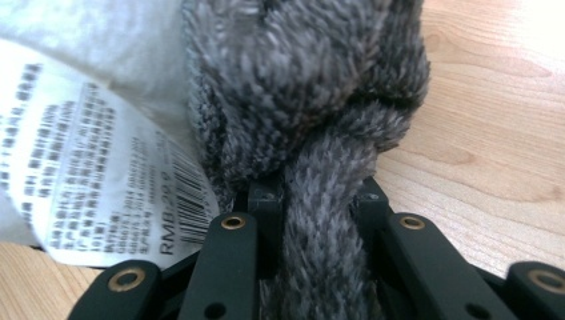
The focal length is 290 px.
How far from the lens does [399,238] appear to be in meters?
0.066

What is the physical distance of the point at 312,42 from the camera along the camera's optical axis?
65 mm

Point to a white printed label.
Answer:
(87,166)

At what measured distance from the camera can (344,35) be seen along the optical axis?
6.5 cm

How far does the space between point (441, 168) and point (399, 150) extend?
0.069 feet

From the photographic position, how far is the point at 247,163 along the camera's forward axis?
0.083 metres

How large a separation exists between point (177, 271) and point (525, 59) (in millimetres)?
185

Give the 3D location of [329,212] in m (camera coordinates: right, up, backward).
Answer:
(0.012, -0.013, -0.073)

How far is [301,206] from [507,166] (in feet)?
0.361

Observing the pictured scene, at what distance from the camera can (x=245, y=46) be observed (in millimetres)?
65

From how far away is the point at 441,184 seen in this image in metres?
0.133

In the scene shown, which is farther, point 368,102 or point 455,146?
point 455,146

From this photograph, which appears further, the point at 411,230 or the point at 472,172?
the point at 472,172

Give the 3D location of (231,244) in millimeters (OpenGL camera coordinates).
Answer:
(-11, -19, -63)

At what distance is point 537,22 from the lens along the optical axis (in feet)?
0.502

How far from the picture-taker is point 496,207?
12.4 centimetres

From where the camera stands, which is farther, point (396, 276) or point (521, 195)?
point (521, 195)

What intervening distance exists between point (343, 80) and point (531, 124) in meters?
0.120
